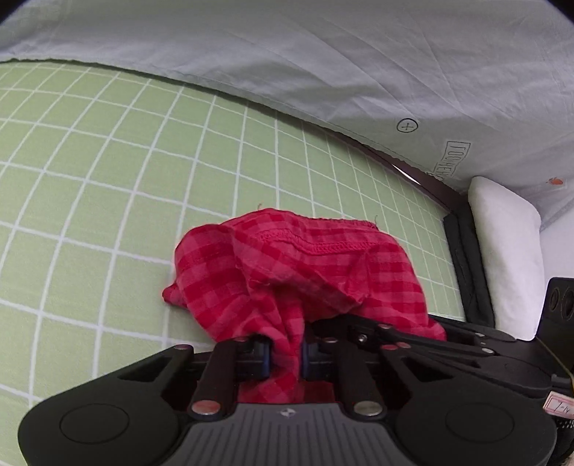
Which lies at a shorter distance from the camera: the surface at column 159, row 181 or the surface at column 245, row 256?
That would be the surface at column 245, row 256.
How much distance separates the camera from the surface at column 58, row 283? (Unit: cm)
Roughly 11.4cm from the viewpoint.
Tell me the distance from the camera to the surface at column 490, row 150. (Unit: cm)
Somewhere near 32.2cm.
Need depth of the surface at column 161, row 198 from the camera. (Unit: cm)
The surface at column 161, row 198 sits about 17.9cm away.
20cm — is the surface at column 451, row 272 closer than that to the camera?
No.
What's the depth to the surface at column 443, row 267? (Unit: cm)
Around 37.1cm.
